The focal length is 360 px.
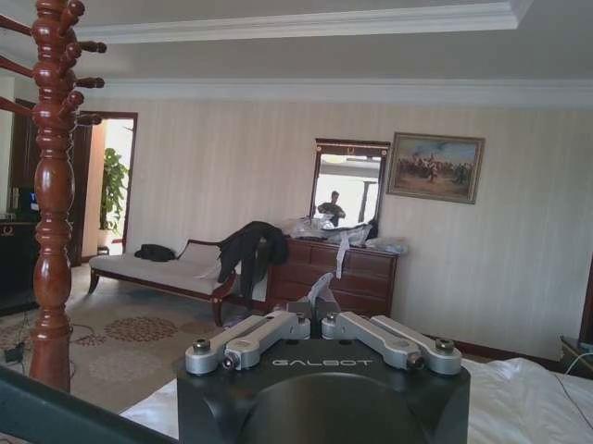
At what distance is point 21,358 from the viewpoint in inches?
92.36

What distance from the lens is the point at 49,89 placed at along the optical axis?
2.762 ft

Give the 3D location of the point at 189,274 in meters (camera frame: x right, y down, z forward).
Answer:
(-1.032, 0.495, 3.653)

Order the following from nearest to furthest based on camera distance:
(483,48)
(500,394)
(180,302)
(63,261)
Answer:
(63,261), (500,394), (483,48), (180,302)

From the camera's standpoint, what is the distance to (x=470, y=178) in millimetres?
3370

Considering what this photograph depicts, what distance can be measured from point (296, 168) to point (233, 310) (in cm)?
165.8

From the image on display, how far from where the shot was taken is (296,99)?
3.899m

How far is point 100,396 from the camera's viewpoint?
2060 millimetres

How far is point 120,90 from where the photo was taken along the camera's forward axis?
464.6 cm

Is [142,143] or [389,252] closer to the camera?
[389,252]

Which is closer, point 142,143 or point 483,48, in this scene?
point 483,48

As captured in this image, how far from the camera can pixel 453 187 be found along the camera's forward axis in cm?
341.9

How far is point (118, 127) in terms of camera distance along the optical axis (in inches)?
214.88

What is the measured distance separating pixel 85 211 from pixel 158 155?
1562mm

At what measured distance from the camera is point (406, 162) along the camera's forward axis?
3.543m

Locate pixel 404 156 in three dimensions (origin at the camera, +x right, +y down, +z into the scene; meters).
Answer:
(1.102, -0.673, 3.549)

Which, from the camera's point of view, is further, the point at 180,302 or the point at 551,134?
the point at 180,302

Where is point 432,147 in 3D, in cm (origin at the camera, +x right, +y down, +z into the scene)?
(134.6, -74.8, 346.8)

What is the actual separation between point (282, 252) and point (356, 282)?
2.394 ft

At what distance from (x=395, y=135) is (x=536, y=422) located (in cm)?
290.4

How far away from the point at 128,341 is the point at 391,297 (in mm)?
2183

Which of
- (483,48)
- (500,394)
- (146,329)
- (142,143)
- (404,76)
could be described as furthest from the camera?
(142,143)

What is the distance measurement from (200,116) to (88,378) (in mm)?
3048
